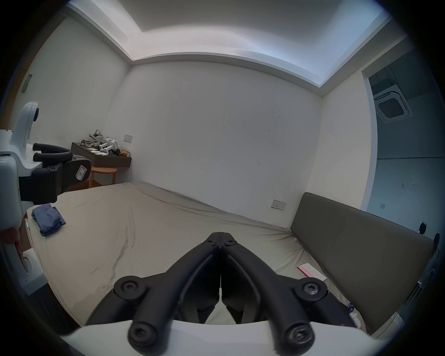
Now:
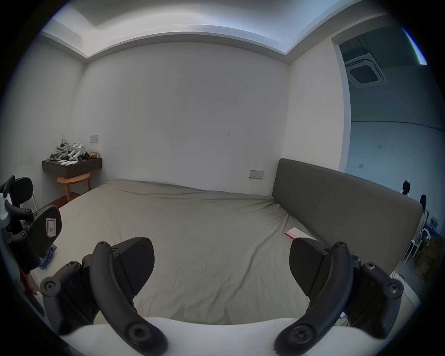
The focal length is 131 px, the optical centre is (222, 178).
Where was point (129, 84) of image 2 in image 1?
[170, 96]
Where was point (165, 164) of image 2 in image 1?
[192, 179]
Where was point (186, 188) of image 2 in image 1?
[207, 206]
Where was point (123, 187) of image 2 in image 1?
[146, 190]
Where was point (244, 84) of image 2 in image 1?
[278, 114]
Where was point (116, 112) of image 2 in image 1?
[154, 119]
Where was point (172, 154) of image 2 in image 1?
[200, 170]
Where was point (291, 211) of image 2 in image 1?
[308, 246]
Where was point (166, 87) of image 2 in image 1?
[205, 105]
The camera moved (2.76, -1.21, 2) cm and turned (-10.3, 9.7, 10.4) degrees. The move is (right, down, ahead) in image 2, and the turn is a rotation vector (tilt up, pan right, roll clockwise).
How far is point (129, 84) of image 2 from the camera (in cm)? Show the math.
Match in image 1: (170, 96)
Lens distortion: too large to triangulate
Depth ≈ 106.7 cm
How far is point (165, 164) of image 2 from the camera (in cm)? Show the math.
Match in image 1: (192, 179)
Lens distortion: small
With the camera's turn undone = (192, 179) rotated by (10.3, -9.7, -10.4) degrees = (166, 163)
Shift in x = 166 - 165 = 1 px, too small to triangulate
Depth ≈ 137.4 cm
